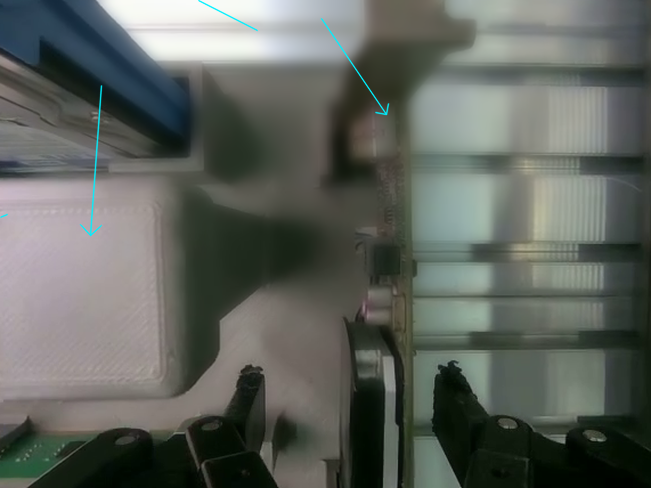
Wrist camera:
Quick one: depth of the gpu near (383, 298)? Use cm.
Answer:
approx. 12.5 cm
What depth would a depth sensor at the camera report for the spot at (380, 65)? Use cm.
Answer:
approx. 8.5 cm
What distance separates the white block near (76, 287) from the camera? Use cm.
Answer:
approx. 5.4 cm
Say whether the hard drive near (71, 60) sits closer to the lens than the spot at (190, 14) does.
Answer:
yes
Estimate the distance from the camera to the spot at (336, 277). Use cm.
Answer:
approx. 19.5 cm
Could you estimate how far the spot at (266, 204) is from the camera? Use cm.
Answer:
approx. 19.5 cm
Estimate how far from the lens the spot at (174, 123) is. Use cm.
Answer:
approx. 14.5 cm
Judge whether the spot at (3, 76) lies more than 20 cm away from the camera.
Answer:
no
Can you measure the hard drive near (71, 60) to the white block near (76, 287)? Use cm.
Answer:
approx. 5.6 cm
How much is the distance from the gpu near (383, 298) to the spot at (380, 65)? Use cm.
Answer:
approx. 6.3 cm
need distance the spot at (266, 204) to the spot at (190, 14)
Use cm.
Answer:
approx. 9.2 cm
